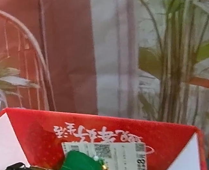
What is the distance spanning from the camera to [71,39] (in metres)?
0.512

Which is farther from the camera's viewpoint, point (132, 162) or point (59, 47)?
point (59, 47)

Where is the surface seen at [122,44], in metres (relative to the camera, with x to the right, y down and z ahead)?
(0.039, -0.086, 0.501)

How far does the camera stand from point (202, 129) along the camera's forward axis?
0.525m

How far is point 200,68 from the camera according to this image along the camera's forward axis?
48.6 centimetres

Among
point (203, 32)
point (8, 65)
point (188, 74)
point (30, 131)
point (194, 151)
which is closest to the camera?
point (194, 151)

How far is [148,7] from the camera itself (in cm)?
46.4

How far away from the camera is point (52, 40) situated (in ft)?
1.696

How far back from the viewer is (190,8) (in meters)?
0.447

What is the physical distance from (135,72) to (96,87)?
0.315 ft

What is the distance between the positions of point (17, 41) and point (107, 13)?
0.214 metres

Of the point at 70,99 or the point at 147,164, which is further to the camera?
the point at 70,99

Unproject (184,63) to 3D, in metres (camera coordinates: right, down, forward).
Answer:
(0.169, -0.050, 0.490)

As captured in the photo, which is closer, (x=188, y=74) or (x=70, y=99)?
(x=188, y=74)

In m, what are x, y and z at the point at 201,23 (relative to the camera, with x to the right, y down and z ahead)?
(0.198, -0.130, 0.454)

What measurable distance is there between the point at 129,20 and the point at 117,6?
0.036 metres

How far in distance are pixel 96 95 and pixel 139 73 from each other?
0.371 feet

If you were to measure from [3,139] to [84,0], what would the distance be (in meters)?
0.312

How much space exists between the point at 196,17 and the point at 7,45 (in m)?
0.420

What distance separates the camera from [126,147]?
0.334m

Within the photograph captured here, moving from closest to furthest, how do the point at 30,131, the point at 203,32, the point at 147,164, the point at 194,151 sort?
the point at 194,151 → the point at 147,164 → the point at 30,131 → the point at 203,32

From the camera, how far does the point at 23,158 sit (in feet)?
1.272

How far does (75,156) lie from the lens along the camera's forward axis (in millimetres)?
341
